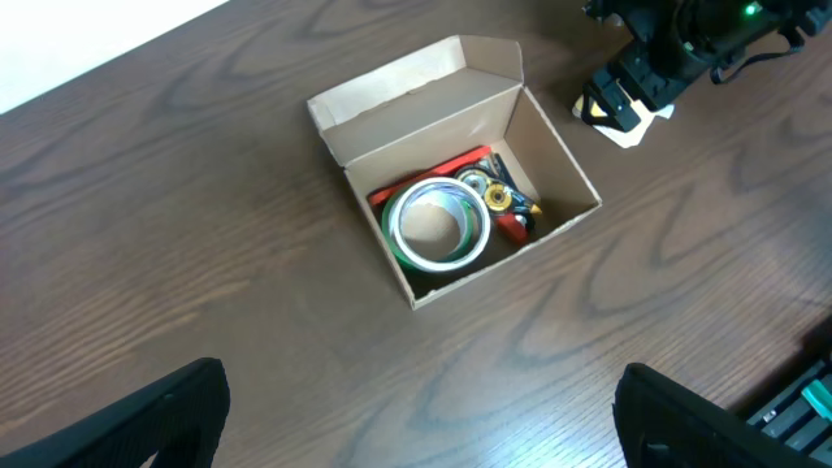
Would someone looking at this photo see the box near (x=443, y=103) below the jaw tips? No
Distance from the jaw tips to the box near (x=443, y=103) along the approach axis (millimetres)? About 373 mm
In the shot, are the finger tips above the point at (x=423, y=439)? Yes
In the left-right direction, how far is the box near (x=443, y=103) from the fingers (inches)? Right 1.0 in
